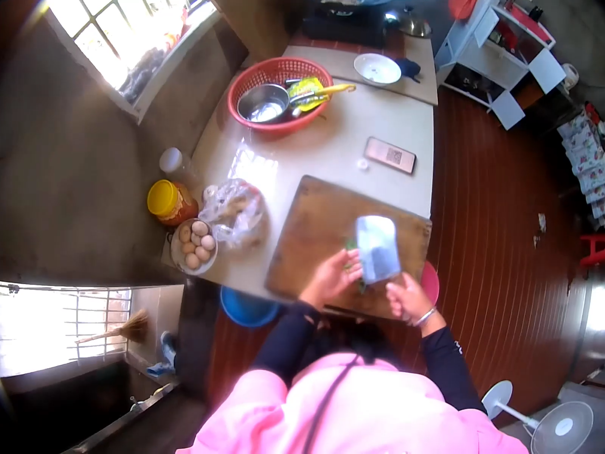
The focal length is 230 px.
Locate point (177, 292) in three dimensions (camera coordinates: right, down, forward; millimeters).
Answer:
(-866, 433, 1379)

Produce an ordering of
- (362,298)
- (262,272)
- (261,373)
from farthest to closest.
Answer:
1. (262,272)
2. (362,298)
3. (261,373)

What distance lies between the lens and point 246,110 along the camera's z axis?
0.678 metres

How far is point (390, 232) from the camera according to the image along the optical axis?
458 millimetres

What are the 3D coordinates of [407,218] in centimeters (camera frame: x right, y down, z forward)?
(28.0, -2.5, 58.0)

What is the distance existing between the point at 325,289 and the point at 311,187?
10.77 inches

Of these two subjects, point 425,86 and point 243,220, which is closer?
point 243,220

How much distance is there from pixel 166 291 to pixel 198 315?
0.393m

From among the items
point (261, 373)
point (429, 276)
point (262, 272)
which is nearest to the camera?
point (261, 373)

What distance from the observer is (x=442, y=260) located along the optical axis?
1258mm

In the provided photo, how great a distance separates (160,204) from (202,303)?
2.956ft

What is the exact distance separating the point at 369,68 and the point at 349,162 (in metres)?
0.416

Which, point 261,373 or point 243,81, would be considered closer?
point 261,373

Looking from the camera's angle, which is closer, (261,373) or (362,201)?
(261,373)

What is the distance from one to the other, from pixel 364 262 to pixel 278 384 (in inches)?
11.65

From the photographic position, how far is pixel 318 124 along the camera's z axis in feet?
2.355

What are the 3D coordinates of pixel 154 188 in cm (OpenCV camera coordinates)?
(-40.0, -10.3, 52.4)

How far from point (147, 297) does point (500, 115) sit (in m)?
3.313

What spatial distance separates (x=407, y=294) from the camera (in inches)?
15.83

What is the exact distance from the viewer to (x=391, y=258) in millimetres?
450

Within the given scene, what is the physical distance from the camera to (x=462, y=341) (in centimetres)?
113.3

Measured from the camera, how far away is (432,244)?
129.8 centimetres

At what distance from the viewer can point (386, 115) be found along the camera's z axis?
2.193 feet
